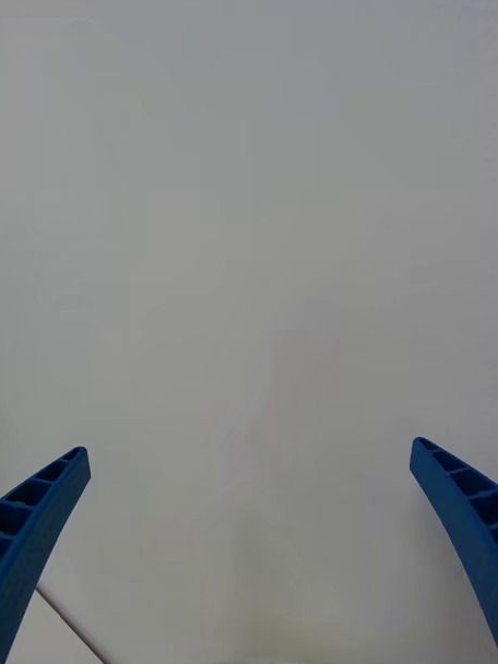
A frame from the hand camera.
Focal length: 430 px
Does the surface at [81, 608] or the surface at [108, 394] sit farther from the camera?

The surface at [81, 608]

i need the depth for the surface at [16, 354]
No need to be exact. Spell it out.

Forty centimetres

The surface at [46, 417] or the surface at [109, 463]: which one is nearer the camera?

The surface at [109, 463]

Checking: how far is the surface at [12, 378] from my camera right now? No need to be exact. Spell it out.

Forty-two centimetres

